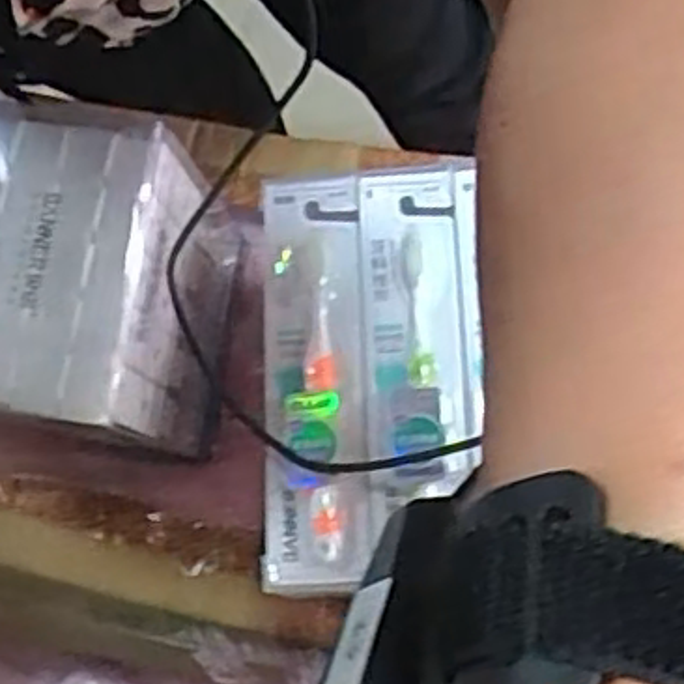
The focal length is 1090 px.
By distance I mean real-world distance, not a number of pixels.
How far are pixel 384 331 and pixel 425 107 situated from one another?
0.420 meters

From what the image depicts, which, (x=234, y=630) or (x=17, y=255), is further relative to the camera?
(x=234, y=630)

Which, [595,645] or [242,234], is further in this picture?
[242,234]

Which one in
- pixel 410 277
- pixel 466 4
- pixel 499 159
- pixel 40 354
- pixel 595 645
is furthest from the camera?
pixel 466 4

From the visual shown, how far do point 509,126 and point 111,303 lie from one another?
39.3 centimetres

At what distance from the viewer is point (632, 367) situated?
16.4 centimetres

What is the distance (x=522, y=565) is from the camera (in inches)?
6.23

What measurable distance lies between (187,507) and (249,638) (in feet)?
0.317

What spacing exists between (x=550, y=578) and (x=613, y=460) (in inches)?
0.80

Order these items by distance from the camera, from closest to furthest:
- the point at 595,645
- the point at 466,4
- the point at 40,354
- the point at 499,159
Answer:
the point at 595,645
the point at 499,159
the point at 40,354
the point at 466,4

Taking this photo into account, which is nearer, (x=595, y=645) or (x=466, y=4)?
(x=595, y=645)

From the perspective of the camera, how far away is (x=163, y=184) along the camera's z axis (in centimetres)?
58.5

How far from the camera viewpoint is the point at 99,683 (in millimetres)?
928

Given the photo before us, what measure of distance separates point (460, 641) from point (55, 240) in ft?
1.489

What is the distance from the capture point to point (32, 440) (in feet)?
2.558

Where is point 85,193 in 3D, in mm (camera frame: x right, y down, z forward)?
(-135, -78, 576)

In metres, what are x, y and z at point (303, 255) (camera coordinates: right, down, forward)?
(-0.022, -0.051, 0.639)

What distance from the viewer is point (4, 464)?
772mm

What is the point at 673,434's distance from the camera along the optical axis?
15.9cm

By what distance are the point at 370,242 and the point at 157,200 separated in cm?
13.3

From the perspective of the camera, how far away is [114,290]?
0.569 meters

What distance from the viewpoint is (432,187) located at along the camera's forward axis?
65.1 centimetres

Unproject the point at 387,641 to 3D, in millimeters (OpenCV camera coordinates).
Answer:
(8, 55, 199)
